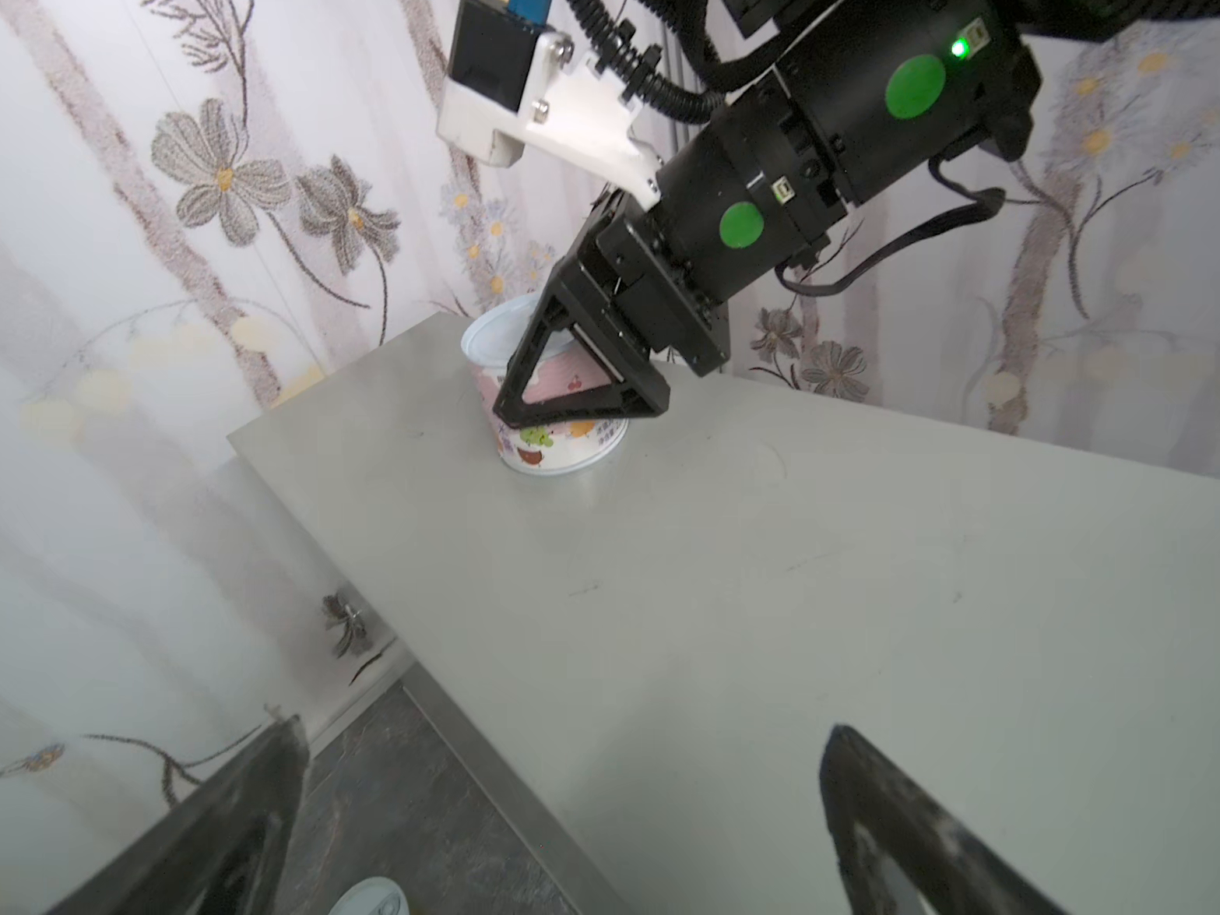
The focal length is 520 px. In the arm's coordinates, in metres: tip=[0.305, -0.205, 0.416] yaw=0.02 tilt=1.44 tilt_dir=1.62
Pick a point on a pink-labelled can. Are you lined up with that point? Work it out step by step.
Pink-labelled can: pixel (550, 449)
Where the gripper would land if lowered straight down: (618, 882)
Gap right in the picture ≈ -0.014 m
Gap up in the picture ≈ 0.160 m
Picture right, in the arm's axes = (cos(yaw), sin(yaw)) = (cos(0.02), sin(0.02)) = (1.000, 0.020)
Picture up, in the arm's axes = (-sin(yaw), cos(yaw)) = (-0.020, 1.000)
Move = gap right * picture right + gap up * picture up = -0.014 * (1.000, 0.020) + 0.160 * (-0.020, 1.000) = (-0.017, 0.160) m
Goal = tip + move = (0.305, -0.205) + (-0.017, 0.160) = (0.288, -0.045) m
Distance to move = sqrt((-0.017)^2 + 0.160^2) = 0.161 m
Lined up (within 0.02 m)? 0.161 >= 0.02, so no
